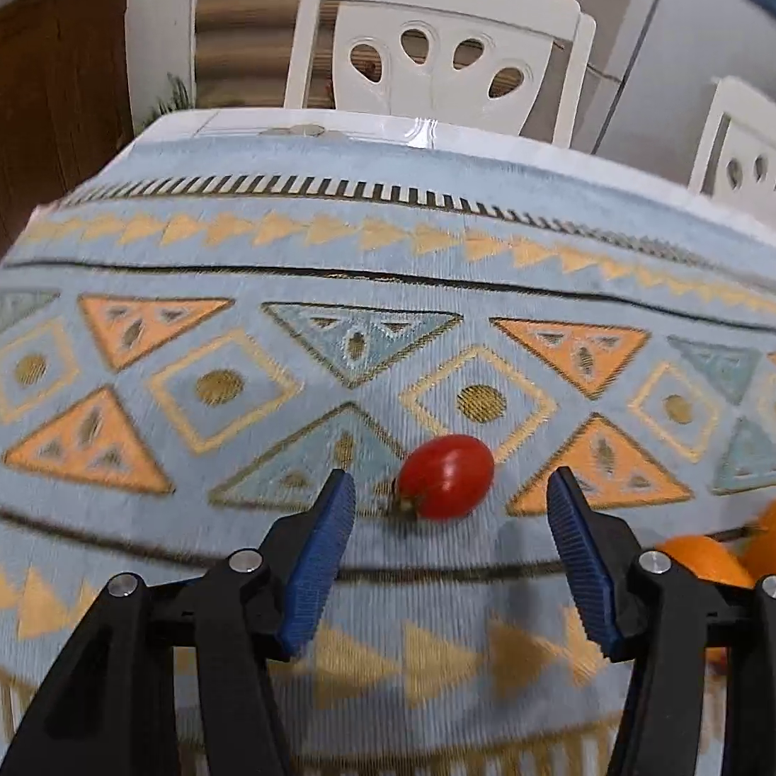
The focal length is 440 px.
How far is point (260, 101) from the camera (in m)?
1.318
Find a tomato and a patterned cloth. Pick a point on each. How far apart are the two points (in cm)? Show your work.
Tomato: at (447, 477), depth ≈ 12.5 cm
Patterned cloth: at (230, 321), depth ≈ 16.5 cm
Gap across the image ≈ 10.4 cm
Depth gap = 16.5 - 12.5 = 4.0 cm
Straight-line distance = sqrt(gap across the image^2 + depth gap^2) = sqrt(10.4^2 + 4.0^2) = 11.1 cm
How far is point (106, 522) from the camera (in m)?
0.104
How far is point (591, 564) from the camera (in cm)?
7.8
